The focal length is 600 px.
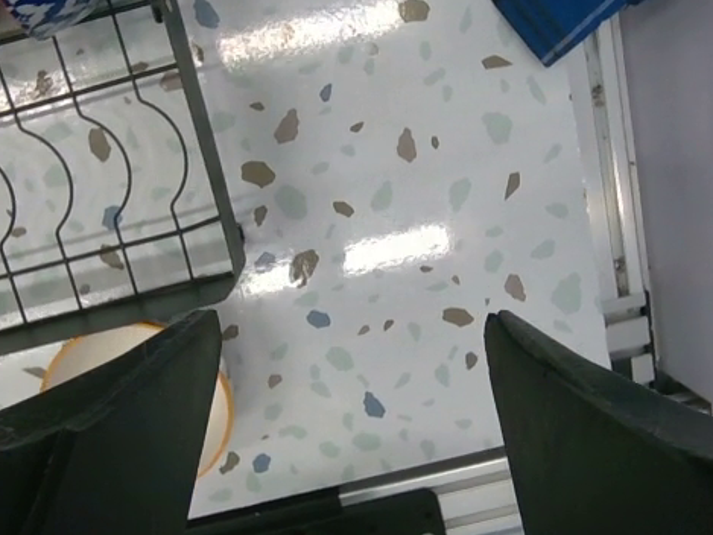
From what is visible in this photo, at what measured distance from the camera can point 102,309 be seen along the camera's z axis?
14.76 inches

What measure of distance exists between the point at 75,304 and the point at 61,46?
0.160 metres

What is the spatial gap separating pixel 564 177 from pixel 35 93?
1.084ft

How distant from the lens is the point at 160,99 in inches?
14.05

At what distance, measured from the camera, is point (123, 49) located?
0.341 metres

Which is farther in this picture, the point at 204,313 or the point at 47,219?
the point at 47,219

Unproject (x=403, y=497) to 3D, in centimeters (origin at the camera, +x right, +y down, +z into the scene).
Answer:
(3.4, 16.4, 43.2)

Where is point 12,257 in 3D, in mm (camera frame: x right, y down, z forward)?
(-219, -6, 378)

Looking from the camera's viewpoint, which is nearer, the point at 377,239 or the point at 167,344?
the point at 167,344

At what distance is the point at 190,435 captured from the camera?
0.406ft

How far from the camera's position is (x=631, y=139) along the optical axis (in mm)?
406

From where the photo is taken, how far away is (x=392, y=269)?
1.284 ft

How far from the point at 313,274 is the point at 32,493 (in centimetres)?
32.6

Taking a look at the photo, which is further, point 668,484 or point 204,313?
point 204,313

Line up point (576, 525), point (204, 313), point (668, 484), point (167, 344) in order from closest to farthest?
point (668, 484), point (576, 525), point (167, 344), point (204, 313)

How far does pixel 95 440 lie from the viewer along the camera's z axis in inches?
3.14

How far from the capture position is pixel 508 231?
38.8cm

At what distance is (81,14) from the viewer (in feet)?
0.942

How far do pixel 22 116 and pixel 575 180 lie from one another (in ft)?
1.134

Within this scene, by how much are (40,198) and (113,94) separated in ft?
0.264

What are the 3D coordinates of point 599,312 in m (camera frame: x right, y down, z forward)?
(0.165, 0.030, 0.407)

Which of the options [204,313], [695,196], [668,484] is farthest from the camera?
[695,196]
